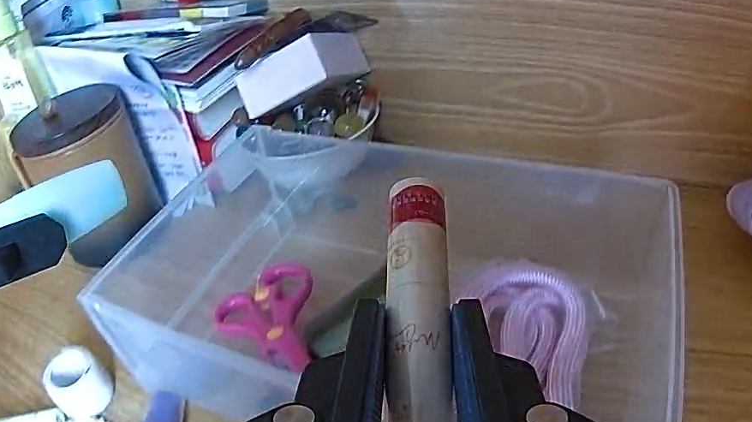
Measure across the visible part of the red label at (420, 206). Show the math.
Real size ~ 1.5 cm
Endpoints: (389, 209), (444, 205)
Size in the image = sqrt((444 - 389)**2 + (209 - 205)**2) = 55 px
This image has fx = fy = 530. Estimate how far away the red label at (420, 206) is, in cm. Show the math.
Distance = focal length * real size / size in the image = 530 * 1.5 / 55 = 14.5 cm
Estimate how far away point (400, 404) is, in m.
0.106
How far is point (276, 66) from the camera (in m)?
0.346
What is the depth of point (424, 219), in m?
0.135
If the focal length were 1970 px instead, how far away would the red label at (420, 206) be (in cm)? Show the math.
Distance = focal length * real size / size in the image = 1970 * 1.5 / 55 = 53.7 cm
